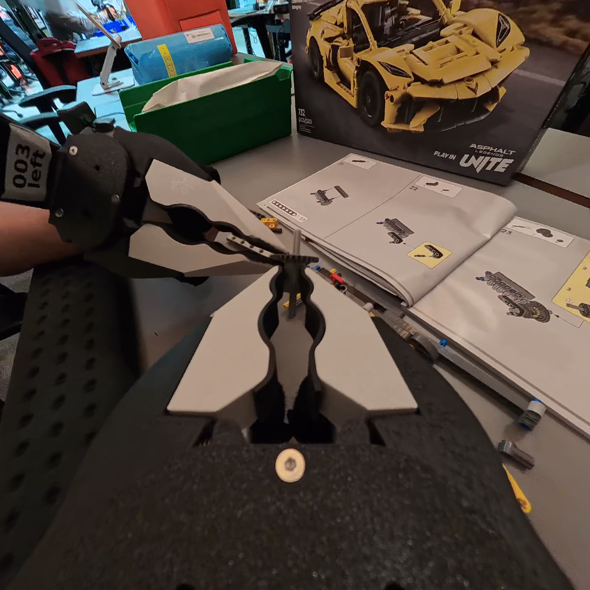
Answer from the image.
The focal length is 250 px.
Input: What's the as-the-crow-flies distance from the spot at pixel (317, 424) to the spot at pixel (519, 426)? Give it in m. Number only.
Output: 0.133
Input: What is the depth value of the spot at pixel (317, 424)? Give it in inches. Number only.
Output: 7.0
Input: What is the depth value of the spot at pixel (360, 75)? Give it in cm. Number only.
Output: 36.4
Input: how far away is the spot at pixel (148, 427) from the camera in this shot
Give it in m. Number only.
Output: 0.060
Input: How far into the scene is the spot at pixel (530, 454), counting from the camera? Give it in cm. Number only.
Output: 15.4
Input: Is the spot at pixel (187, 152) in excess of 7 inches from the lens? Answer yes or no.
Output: yes
